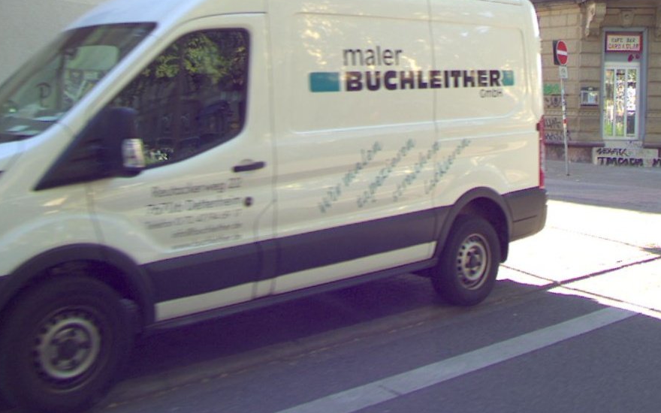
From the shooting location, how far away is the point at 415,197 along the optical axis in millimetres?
5487

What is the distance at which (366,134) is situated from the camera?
5.10 m

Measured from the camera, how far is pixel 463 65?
5.75 meters

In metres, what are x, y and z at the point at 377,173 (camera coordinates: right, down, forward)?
(0.32, -0.22, 5.21)

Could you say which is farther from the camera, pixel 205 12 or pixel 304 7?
pixel 304 7

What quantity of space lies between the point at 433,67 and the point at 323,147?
3.80 feet

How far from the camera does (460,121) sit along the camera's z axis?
18.8ft

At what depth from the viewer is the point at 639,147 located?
2119 cm

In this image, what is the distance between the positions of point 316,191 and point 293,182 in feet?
0.58

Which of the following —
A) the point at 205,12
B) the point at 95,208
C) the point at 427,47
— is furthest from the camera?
the point at 427,47

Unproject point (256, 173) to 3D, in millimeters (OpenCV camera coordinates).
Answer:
(-457, -198, 4568)

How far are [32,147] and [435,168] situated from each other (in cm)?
294

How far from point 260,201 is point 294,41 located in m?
1.00

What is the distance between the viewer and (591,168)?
62.6 feet

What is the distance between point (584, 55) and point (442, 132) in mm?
17312

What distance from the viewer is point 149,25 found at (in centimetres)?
415

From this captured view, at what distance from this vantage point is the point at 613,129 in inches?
861

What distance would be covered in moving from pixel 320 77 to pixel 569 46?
18.5m

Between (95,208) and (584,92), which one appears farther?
(584,92)

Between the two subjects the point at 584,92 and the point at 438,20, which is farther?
the point at 584,92

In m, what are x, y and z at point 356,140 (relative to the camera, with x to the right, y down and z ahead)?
(0.17, -0.43, 5.05)

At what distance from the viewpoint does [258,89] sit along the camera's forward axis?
4.50 meters

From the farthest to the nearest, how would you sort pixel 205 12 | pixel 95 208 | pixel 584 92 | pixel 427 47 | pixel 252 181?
pixel 584 92 > pixel 427 47 > pixel 252 181 > pixel 205 12 > pixel 95 208
